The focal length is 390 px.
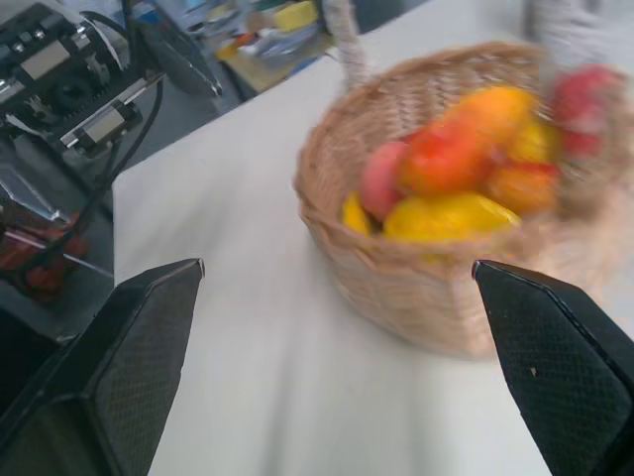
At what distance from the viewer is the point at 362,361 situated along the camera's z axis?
0.259m

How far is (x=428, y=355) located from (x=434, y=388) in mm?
21

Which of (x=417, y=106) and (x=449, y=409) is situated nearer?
(x=449, y=409)

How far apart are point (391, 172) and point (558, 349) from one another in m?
0.215

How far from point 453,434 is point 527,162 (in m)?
0.160

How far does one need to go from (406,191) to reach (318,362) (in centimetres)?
13.1

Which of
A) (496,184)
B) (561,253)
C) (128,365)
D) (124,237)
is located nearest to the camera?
(128,365)

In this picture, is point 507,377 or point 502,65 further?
point 502,65

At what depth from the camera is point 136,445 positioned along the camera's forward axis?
0.065 meters

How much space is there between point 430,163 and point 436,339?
0.105 metres

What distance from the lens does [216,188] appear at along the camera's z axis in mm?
492

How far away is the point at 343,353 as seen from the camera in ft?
0.881

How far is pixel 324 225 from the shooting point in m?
0.216

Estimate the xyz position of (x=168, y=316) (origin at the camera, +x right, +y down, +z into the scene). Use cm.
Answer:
(-2.9, 1.6, 8.0)

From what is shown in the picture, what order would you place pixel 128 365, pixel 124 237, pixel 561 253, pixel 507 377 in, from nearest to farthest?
1. pixel 128 365
2. pixel 507 377
3. pixel 561 253
4. pixel 124 237

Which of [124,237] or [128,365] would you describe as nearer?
[128,365]

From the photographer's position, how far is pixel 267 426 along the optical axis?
0.254 metres

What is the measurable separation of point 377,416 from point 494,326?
0.160m

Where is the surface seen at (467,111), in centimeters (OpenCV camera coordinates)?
(9.8, -8.0, 24.7)

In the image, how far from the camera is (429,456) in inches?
8.11

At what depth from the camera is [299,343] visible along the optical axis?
28.8cm

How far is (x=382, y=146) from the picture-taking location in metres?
0.297

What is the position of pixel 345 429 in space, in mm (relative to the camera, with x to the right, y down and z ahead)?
(20, 115, 233)
